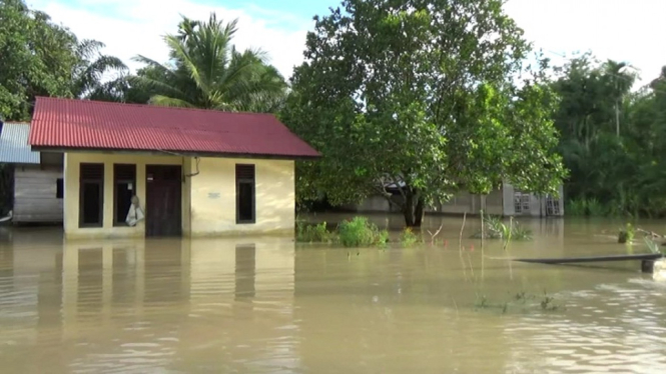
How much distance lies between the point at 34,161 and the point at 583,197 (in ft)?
94.1

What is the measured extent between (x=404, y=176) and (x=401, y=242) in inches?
177

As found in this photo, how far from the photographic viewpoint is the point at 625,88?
37.7 m

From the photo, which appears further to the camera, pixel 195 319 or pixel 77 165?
pixel 77 165

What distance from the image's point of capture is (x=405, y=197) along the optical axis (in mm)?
23078

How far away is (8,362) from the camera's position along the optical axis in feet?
18.2

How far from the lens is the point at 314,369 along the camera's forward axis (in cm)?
539

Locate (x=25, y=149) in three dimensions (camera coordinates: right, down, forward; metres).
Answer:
(-12.47, -1.52, 24.97)

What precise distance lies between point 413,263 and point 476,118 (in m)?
9.42

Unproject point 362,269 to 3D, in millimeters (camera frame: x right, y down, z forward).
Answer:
(547, 1555, 11586)

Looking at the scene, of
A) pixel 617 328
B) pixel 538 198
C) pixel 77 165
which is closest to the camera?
pixel 617 328

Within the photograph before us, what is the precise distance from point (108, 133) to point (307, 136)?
7.05 meters

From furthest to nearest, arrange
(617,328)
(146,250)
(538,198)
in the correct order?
(538,198) → (146,250) → (617,328)

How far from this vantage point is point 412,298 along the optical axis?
28.2 ft

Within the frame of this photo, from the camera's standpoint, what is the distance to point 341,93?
2173 centimetres

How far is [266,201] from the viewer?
20.4m

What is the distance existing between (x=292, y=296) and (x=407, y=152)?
10690mm

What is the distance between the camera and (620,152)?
33.3m

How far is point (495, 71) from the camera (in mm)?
20875

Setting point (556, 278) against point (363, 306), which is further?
point (556, 278)

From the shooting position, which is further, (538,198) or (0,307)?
(538,198)

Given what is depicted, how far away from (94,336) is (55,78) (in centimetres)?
2572

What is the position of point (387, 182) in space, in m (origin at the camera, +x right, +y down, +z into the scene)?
(2.00, -0.17, 22.73)
